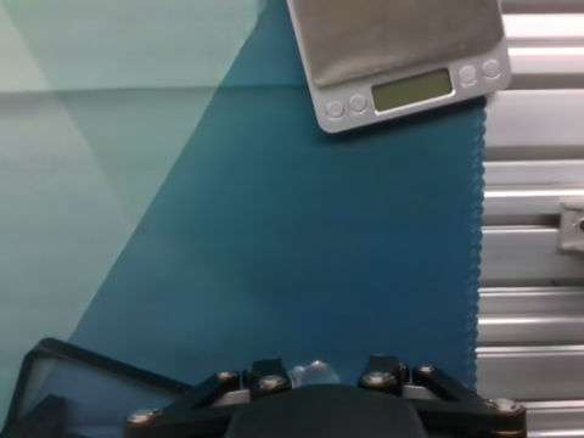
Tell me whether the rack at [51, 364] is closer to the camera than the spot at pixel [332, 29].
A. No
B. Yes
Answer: A
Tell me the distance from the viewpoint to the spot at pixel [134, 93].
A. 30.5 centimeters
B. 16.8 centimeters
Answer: A
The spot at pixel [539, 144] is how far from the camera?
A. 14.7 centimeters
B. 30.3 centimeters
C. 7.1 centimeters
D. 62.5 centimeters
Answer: B
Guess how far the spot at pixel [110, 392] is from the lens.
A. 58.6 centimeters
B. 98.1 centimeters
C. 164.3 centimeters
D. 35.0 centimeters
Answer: D
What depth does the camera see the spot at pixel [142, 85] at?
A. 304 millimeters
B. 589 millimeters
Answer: A
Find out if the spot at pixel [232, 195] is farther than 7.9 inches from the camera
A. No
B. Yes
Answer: B
